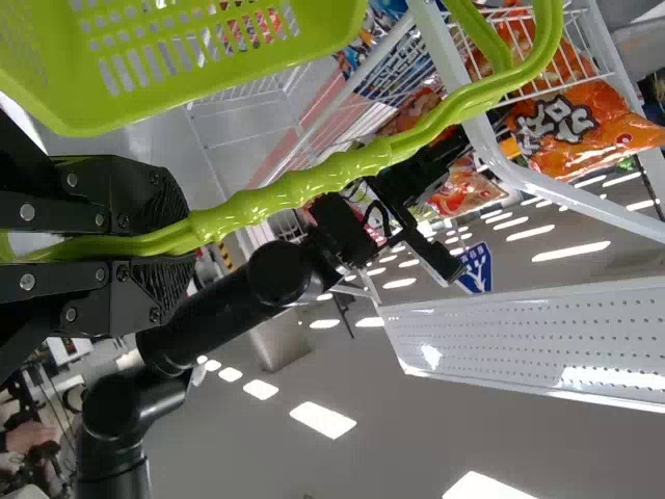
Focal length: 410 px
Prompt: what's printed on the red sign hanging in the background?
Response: The sign is blue, not red, and it has a white arrow-like symbol with some writing.

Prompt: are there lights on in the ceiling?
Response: Yes, several are lit.

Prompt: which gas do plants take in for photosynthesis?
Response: Carbon dioxide

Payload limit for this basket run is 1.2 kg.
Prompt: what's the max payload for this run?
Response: The payload limit is 1.2 kg.

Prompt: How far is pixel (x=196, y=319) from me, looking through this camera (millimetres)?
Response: 455 mm

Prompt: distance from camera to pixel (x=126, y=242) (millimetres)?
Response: 154 mm

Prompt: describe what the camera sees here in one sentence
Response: A wrist camera view, tilted on its side, shows a black gripper holding the green handle of a plastic basket, with a black robot arm, wire racks of snack bags and a store-like room behind.

